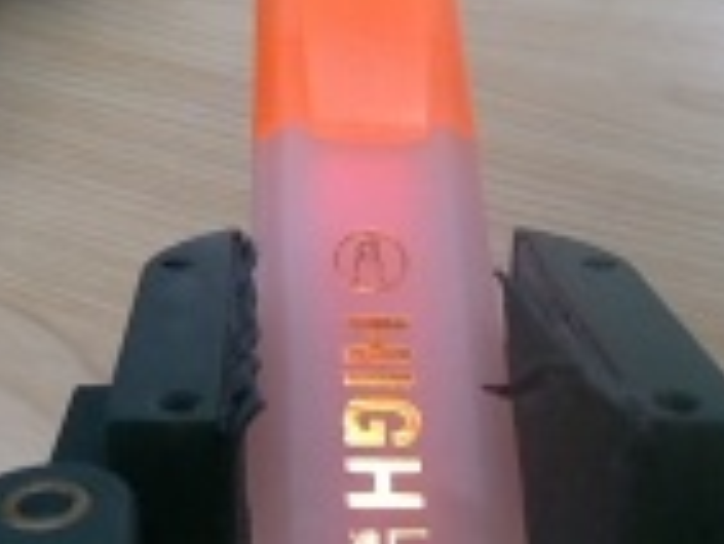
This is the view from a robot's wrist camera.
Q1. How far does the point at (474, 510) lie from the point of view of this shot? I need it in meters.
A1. 0.087 m

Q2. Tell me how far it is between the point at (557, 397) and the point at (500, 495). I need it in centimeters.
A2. 1.0 cm

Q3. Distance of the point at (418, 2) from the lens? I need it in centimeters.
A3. 12.6 cm

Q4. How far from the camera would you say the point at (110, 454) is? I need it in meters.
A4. 0.073 m

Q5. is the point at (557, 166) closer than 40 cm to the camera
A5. yes

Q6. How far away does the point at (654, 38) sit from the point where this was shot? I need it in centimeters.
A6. 24.8 cm

